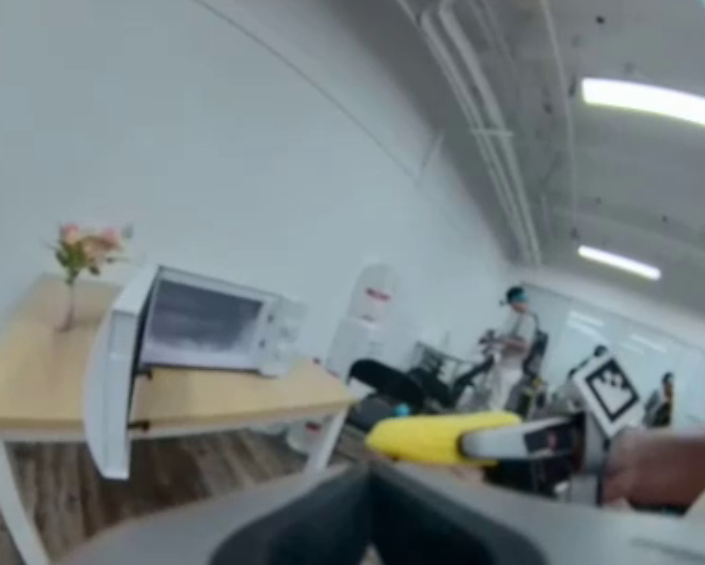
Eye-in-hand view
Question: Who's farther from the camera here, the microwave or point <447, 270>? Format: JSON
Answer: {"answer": "point <447, 270>"}

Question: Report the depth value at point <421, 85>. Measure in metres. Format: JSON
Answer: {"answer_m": 2.29}

